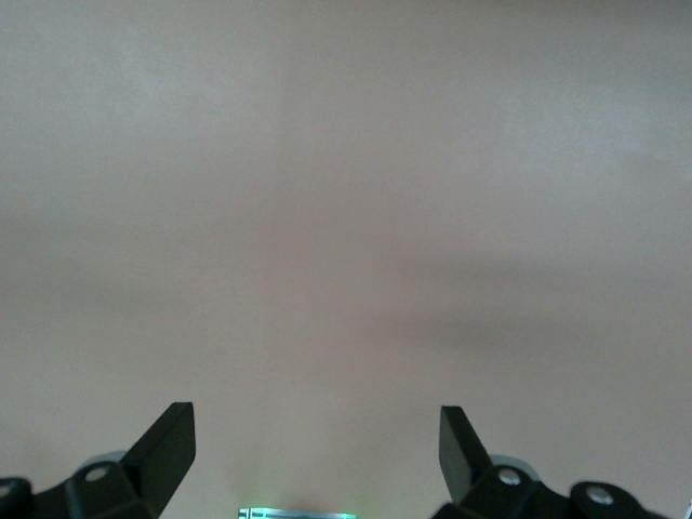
Is the surface at (542,403) nearer to the camera than the surface at (501,481), or the other way round?
the surface at (501,481)
Depth to the surface at (108,395), please.
62.2 centimetres
Is the surface at (10,176) less than 40 centimetres out from the lens?
no
In this picture, how far from the camera is the surface at (509,76)?
53.7 centimetres
From where this photo was taken, how far away is the surface at (430,169)?
56.1 centimetres
What's the z-distance of the surface at (289,163) from the camera?
55.1 centimetres
How distant is the surface at (430,169) from the surface at (501,481)?
49.8 centimetres
